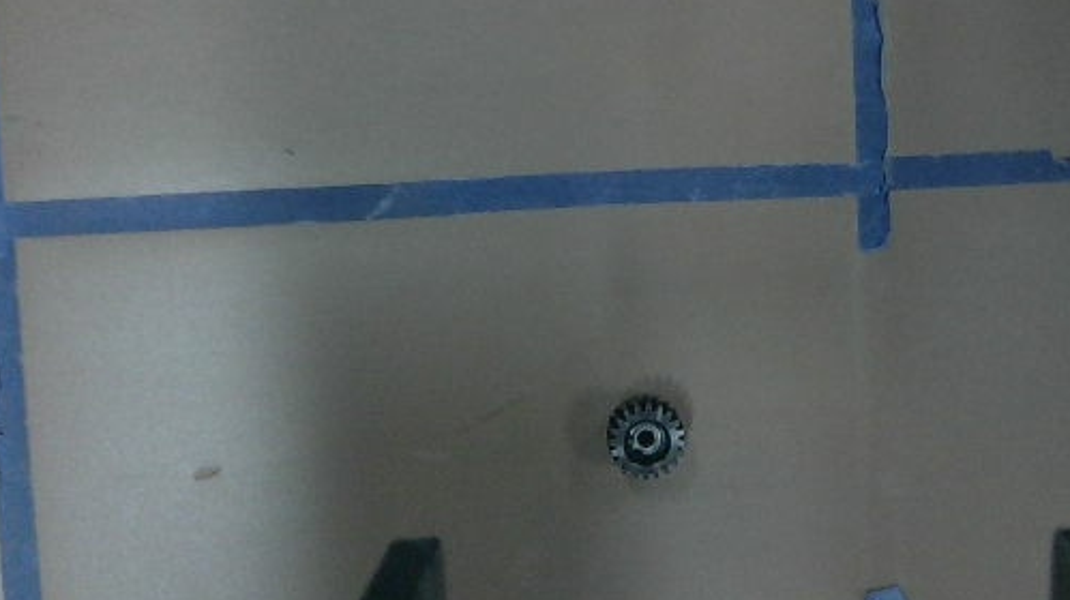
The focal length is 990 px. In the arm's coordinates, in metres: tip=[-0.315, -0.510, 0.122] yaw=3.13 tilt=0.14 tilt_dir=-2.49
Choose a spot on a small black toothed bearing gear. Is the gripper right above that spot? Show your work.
Small black toothed bearing gear: pixel (646, 433)
Where the gripper would land: (662, 390)
Gap right in the image: about -0.006 m
Gap up in the image: about -0.012 m
Image right, in the arm's axes = (cos(yaw), sin(yaw)) = (cos(3.13), sin(3.13)) = (-1.000, 0.012)
Image up, in the arm's axes = (-sin(yaw), cos(yaw)) = (-0.012, -1.000)
Move = gap right * image right + gap up * image up = -0.006 * (-1.000, 0.012) + (-0.012) * (-0.012, -1.000) = (0.006, 0.012) m
Goal = tip + move = (-0.315, -0.510) + (0.006, 0.012) = (-0.309, -0.498) m
Length of the move = sqrt(0.006^2 + 0.012^2) = 0.013 m
Lined up (within 0.02 m)? 0.013 < 0.02, so yes
